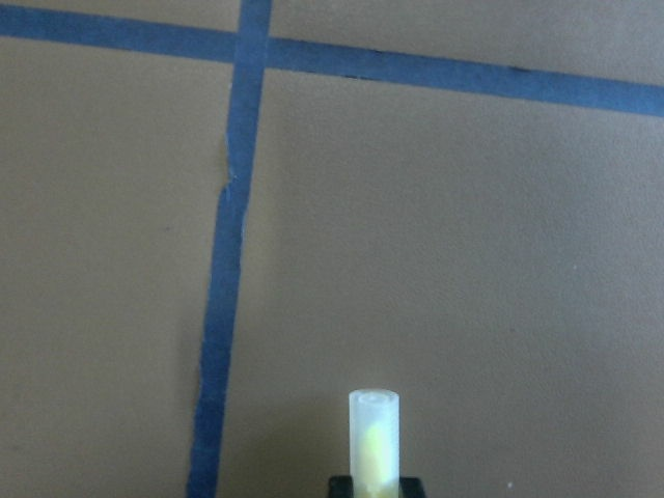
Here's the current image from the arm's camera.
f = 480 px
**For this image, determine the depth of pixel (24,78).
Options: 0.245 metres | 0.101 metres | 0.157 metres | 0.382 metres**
0.157 metres

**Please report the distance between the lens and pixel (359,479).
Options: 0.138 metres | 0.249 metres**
0.138 metres

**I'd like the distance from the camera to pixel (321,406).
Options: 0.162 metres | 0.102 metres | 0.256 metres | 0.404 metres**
0.162 metres

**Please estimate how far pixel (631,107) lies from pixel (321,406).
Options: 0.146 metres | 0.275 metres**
0.146 metres

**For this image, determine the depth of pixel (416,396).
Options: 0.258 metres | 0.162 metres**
0.162 metres

